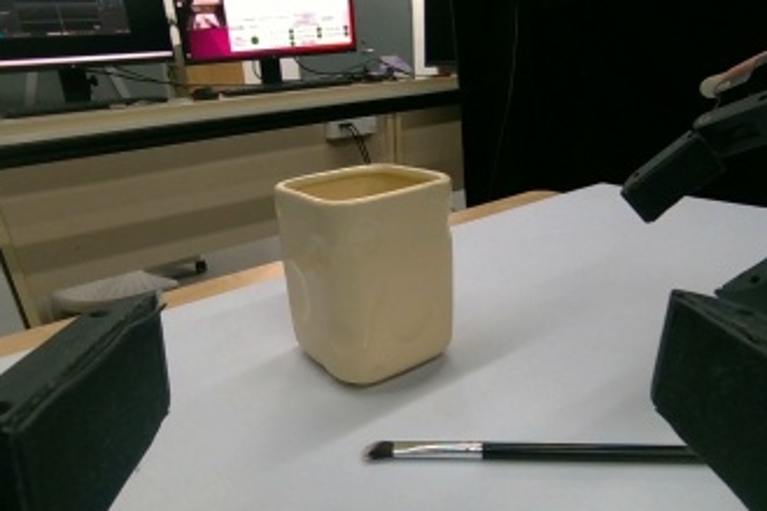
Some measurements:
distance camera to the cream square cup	9.6 inches
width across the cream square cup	3.8 inches
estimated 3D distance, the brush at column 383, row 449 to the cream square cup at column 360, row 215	4.4 inches
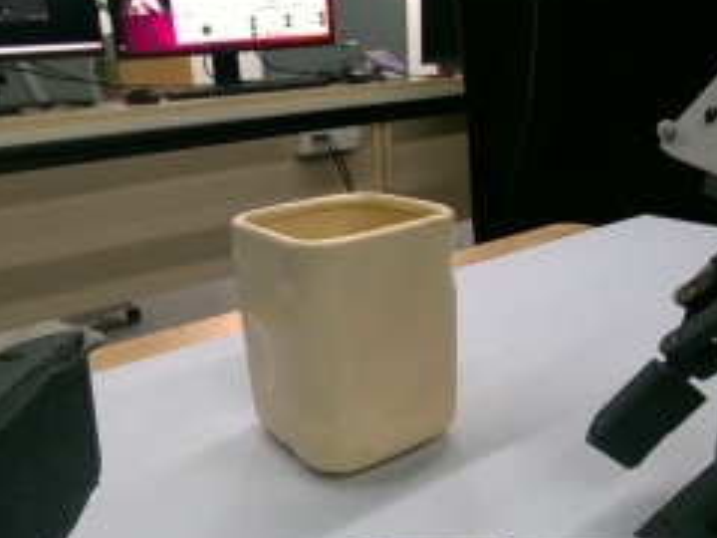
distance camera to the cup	9.7 inches
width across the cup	3.7 inches
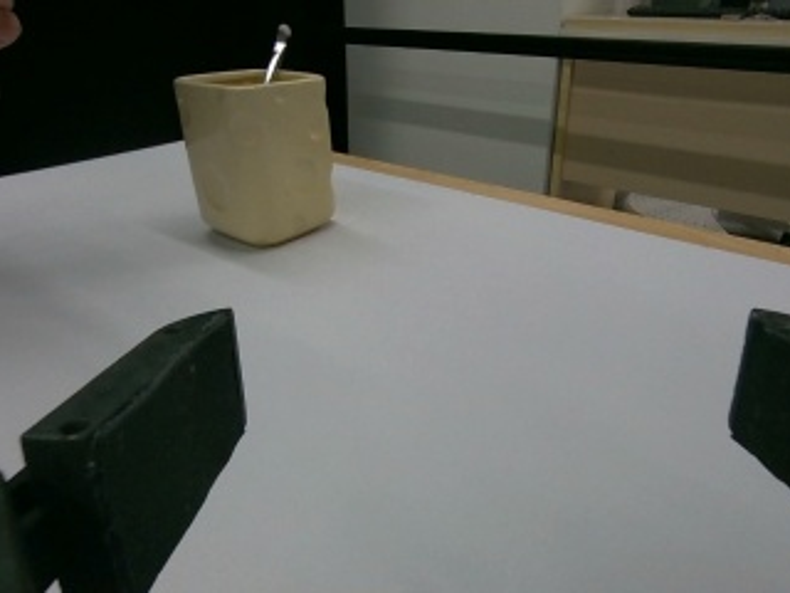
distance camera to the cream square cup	13.3 inches
